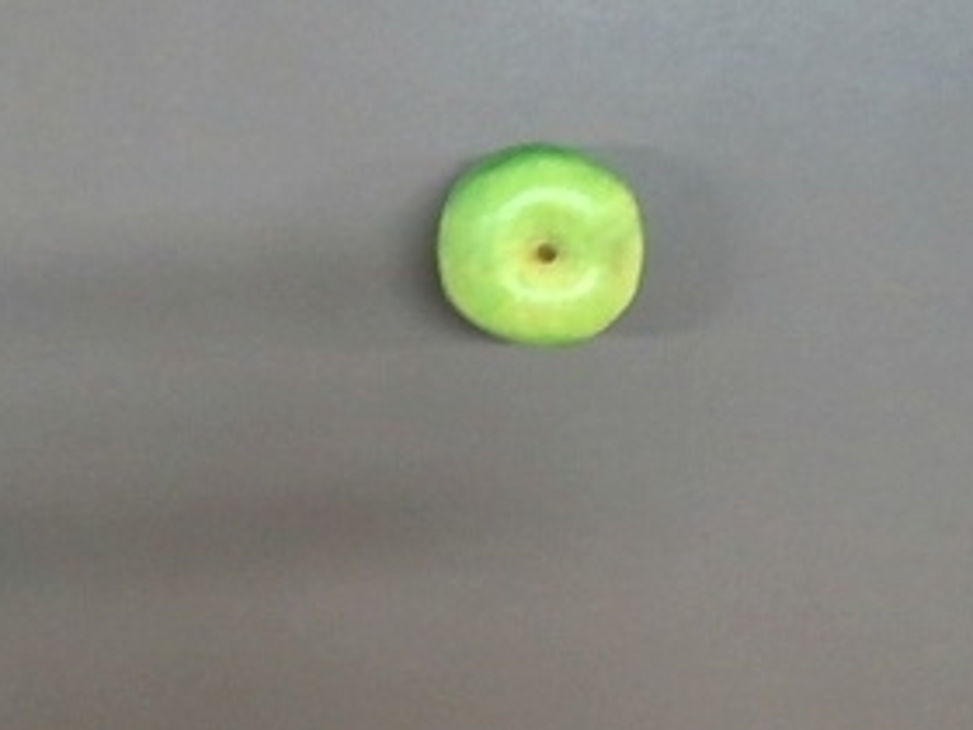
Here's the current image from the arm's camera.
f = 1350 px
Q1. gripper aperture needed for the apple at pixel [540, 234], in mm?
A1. 76 mm

